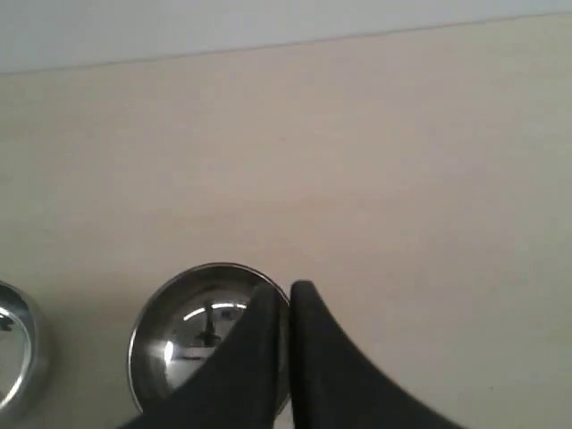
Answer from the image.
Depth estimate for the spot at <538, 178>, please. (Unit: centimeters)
The depth is 46.5 cm.
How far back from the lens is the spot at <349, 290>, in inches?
The camera is 16.8 in from the spot at <349, 290>.
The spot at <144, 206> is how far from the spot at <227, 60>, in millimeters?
About 227 mm, straight-line.
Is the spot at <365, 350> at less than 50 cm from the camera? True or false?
true
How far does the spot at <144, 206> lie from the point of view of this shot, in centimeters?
Estimated at 48.6 cm.
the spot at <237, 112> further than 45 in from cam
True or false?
false
